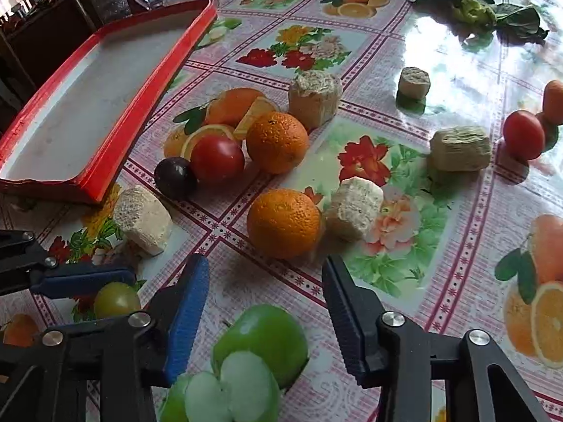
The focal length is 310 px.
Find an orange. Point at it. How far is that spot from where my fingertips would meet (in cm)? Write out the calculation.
Where the fingertips would meet: pixel (266, 267), depth ~ 12.9 cm
Orange: pixel (284, 223), depth ~ 13.3 cm
Ahead = object depth - fingertip depth = 13.3 - 12.9 = 0.4 cm
Right of the fingertips ~ 0.8 cm
Down from the fingertips ~ -1.9 cm
Distance = sqrt(ahead**2 + right**2 + down**2) = sqrt(0.4**2 + 0.8**2 + (-1.9)**2) = 2.1 cm
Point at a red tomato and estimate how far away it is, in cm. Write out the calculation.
Pixel: (216, 158)
Edges: (191, 158), (244, 158)
Size in pixels = 244 - 191 = 53 px
Actual size ~ 3.1 cm
Distance from the camera = focal length * actual size / size in pixels = 310 * 3.1 / 53 = 18.1 cm
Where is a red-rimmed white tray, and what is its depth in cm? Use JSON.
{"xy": [67, 143], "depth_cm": 25.6}
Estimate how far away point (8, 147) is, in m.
0.261
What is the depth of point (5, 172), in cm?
25.6
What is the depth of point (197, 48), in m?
0.312
